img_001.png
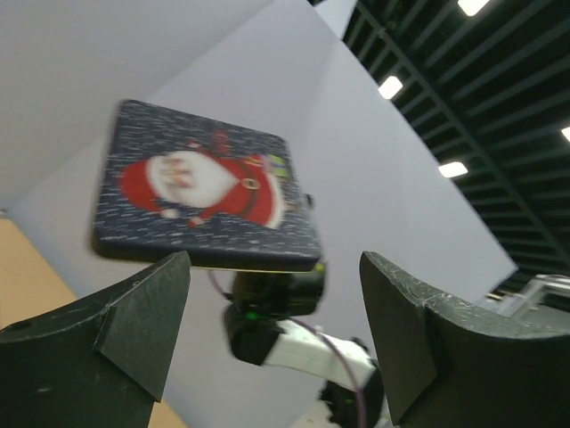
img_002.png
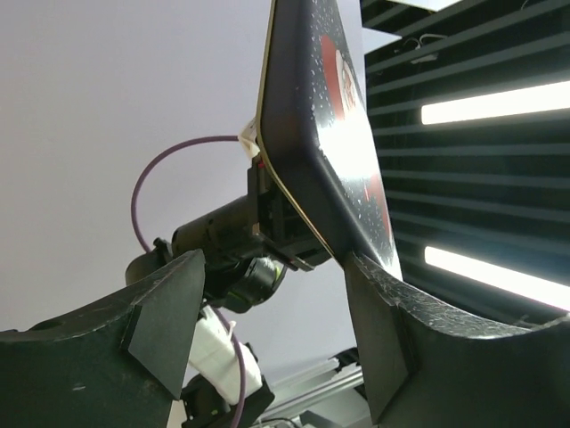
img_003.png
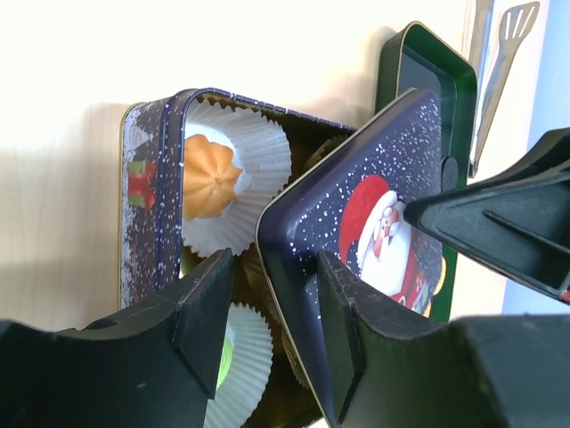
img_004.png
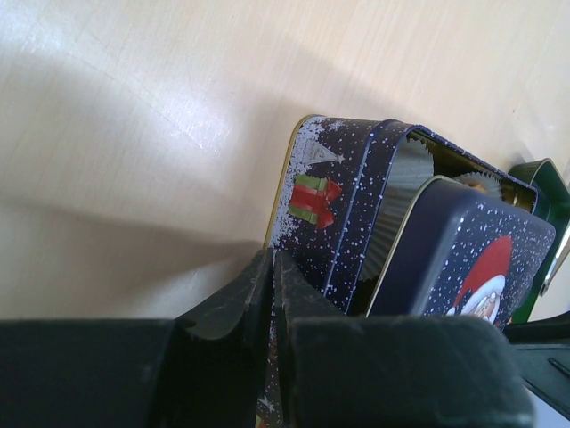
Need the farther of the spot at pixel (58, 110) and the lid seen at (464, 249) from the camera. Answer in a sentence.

The lid seen at (464, 249), it's more distant.

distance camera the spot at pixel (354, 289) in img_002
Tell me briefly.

About 13.2 cm from the camera.

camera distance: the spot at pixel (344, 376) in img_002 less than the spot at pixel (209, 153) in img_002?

no

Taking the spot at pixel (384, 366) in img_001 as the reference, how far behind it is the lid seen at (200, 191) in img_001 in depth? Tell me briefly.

Roughly 14.7 cm farther from the camera.

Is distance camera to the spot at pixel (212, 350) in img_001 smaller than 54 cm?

no

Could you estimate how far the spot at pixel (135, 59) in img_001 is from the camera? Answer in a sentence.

That's 76.6 cm.

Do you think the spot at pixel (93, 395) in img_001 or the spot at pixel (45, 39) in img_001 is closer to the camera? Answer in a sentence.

The closer one is the spot at pixel (93, 395) in img_001.

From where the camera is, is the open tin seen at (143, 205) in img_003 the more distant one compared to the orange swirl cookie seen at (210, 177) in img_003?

no

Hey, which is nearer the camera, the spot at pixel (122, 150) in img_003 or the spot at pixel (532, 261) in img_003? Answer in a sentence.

The spot at pixel (122, 150) in img_003 is closer.

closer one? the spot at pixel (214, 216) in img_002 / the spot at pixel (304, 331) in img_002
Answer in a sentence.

It looks like the spot at pixel (214, 216) in img_002 is nearer.

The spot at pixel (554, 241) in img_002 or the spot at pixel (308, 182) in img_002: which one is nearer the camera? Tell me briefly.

The spot at pixel (308, 182) in img_002, it seems.

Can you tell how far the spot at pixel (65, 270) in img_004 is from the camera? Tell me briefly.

About 11.3 cm from the camera.

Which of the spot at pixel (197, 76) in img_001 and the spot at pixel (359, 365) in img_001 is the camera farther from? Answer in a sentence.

The farther one is the spot at pixel (197, 76) in img_001.

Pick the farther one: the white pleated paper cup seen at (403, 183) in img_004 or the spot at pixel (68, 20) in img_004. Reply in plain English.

The white pleated paper cup seen at (403, 183) in img_004, I'd say.

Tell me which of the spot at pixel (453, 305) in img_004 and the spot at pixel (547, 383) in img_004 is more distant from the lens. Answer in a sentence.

The farther one is the spot at pixel (547, 383) in img_004.

